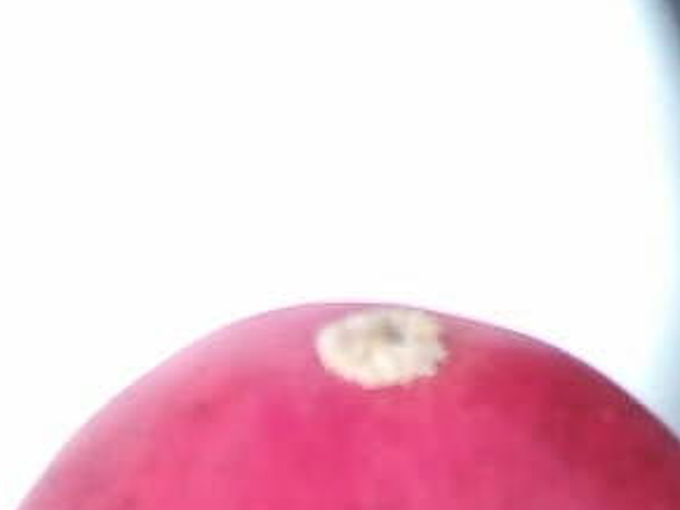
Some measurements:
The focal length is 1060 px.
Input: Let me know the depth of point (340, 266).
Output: Looks like 186 mm.
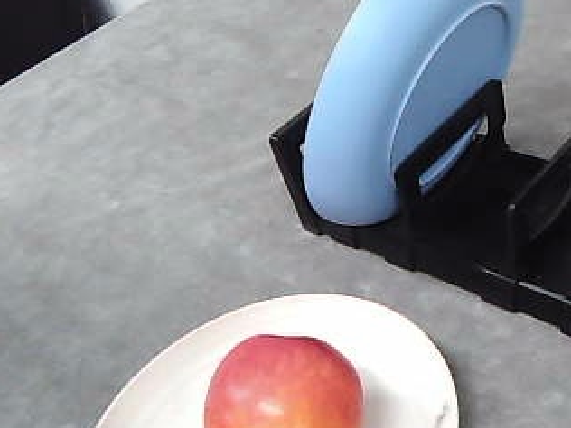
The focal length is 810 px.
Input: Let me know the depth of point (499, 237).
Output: Looks like 495 mm.
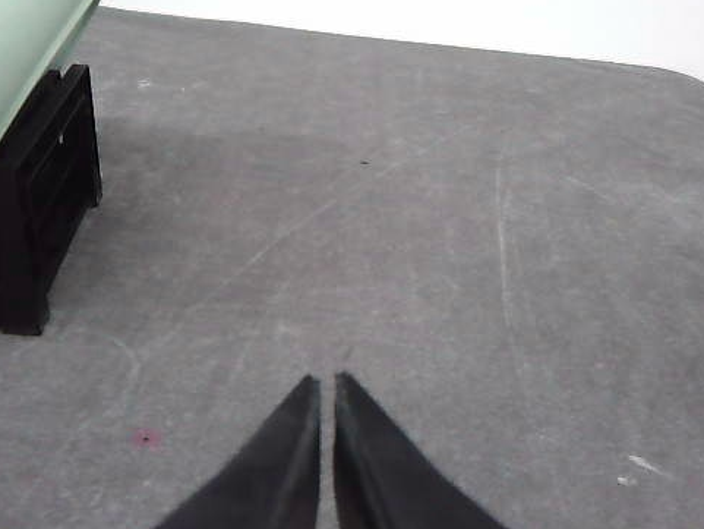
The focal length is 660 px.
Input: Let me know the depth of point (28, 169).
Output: Looks like 255 mm.
